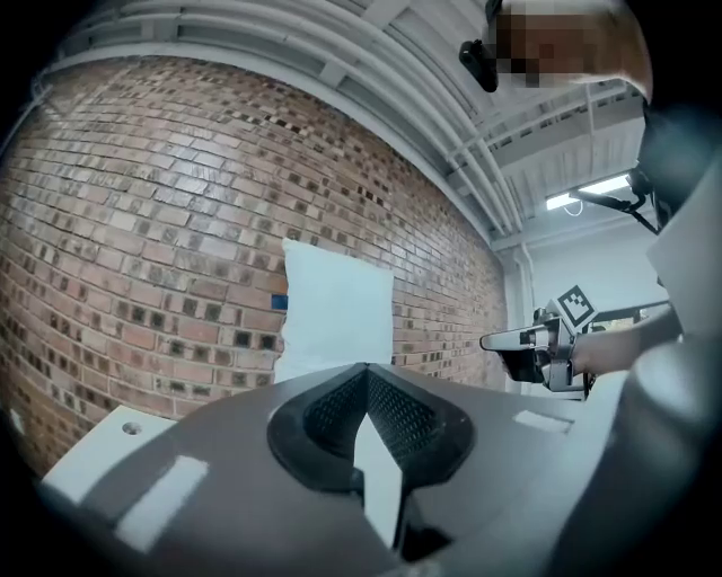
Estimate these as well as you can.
Question: which is deeper the cushion near column 335, row 311 or the spot at pixel column 477, row 192
Return JSON.
Answer: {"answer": "spot at pixel column 477, row 192"}

Question: Find the depth of the spot at pixel column 472, row 158. (Unit: cm) Return JSON.
Answer: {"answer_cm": 108.8}

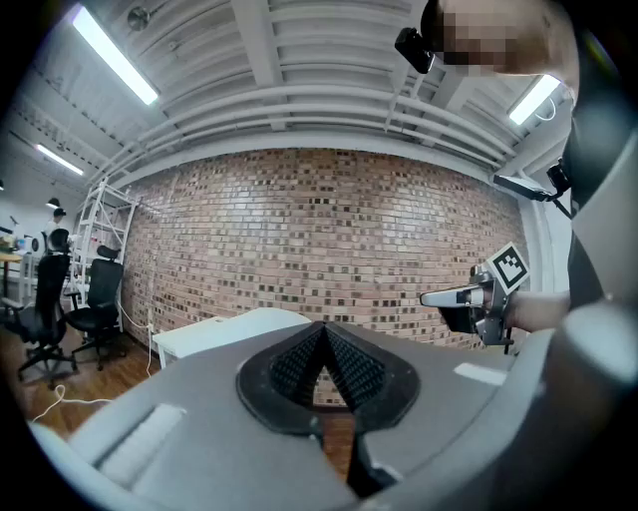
Question: which is deeper the spot at pixel column 250, row 294 or the spot at pixel column 425, row 177
Return JSON.
Answer: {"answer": "spot at pixel column 425, row 177"}

Question: Find the depth of the spot at pixel column 323, row 217. (Unit: cm) Return JSON.
Answer: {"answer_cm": 117.1}

